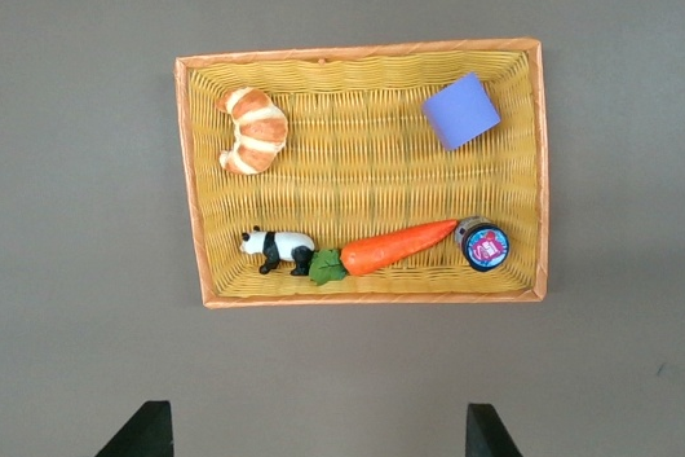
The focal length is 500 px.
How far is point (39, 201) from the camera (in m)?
0.65
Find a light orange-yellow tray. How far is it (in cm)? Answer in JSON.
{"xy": [193, 185], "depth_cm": 57.1}
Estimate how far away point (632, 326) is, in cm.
62.3
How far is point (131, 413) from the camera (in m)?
0.68
